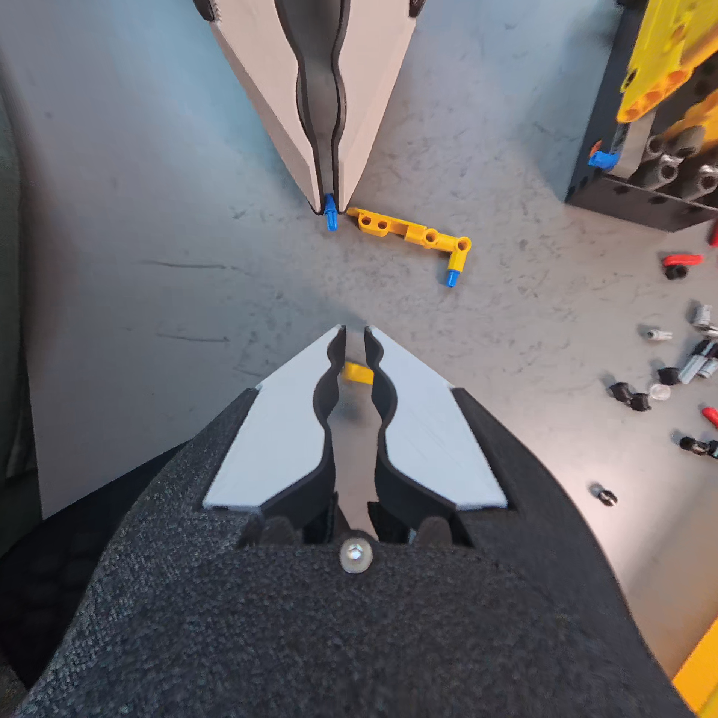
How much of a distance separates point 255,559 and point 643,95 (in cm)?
18.0

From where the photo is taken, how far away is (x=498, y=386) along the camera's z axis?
0.521 ft

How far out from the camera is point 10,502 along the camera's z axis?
0.16 m

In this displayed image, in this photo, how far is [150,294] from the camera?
156 mm

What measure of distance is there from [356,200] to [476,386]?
0.11 meters

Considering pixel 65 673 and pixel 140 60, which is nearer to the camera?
pixel 65 673

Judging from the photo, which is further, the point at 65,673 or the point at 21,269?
the point at 21,269

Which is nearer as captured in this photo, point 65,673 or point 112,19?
point 65,673

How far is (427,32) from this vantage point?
14.5 centimetres

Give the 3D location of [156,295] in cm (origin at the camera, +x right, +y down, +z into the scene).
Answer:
(-10.5, -3.3, 15.6)

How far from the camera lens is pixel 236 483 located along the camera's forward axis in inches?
2.65

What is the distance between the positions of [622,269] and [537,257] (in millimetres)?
43

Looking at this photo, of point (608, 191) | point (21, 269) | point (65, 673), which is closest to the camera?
point (65, 673)

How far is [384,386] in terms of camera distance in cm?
10.2

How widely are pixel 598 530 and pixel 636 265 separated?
141 mm

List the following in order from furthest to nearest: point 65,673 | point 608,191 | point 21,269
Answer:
point 21,269
point 608,191
point 65,673

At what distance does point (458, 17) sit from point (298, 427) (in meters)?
0.20

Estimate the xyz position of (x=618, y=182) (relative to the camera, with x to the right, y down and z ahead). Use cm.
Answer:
(10.8, -7.4, 12.6)

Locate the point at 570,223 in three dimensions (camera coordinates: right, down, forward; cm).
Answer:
(10.5, -6.8, 15.2)

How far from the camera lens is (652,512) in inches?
6.44

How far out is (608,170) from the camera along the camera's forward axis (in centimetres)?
12.2

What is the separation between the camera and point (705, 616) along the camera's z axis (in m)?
0.17

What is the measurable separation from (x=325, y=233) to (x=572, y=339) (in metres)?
0.14
